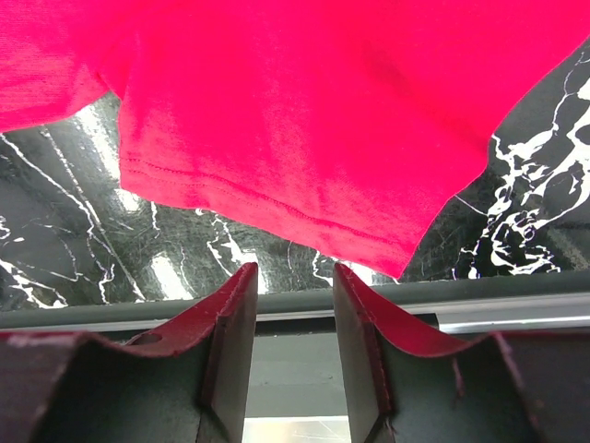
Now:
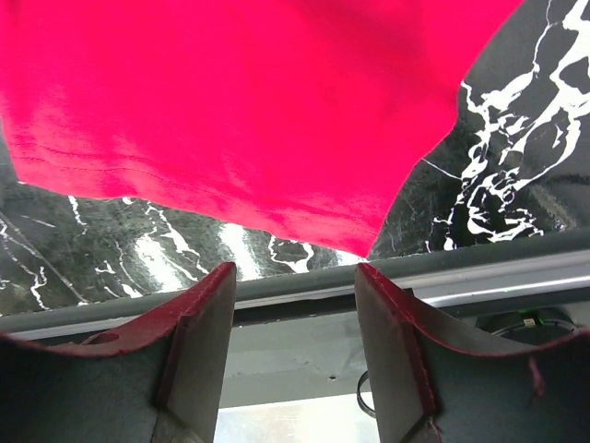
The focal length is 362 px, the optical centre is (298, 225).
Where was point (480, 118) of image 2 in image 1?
[506, 165]
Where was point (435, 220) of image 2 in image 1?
[462, 250]
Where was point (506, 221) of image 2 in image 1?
[526, 255]
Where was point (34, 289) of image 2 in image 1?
[101, 283]
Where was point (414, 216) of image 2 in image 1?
[443, 245]
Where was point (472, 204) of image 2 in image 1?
[496, 238]
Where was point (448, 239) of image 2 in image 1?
[472, 268]
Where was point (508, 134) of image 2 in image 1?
[530, 179]
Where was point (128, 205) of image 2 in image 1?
[199, 216]
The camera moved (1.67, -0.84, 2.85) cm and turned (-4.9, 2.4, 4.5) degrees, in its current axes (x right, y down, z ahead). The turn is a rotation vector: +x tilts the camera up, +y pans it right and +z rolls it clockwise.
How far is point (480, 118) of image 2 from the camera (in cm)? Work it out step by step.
In image 1: (506, 165)
Lens distortion: small
Without the rotation = (506, 165) rotated by (4.9, -2.4, -4.5) degrees = (484, 119)
Disparity in x = 484 - 480 = 4 px, too small to triangulate
Depth by eye: about 15.1 cm
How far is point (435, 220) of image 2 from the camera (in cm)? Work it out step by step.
In image 1: (462, 250)
Lens distortion: small
Without the rotation = (462, 250) rotated by (4.9, -2.4, -4.5) degrees = (444, 207)
Disparity in y = 207 - 220 = -13 px
Pixels from centre = 207 - 225 = -18 px
Depth = (focal length * move down - pixels from centre * move ahead) / disparity = (362 * (-0.84) - (-18) * 2.85) / (-13) = (-304.08 - (-51.3)) / (-13) = -252.78 / (-13) = 19.4 cm
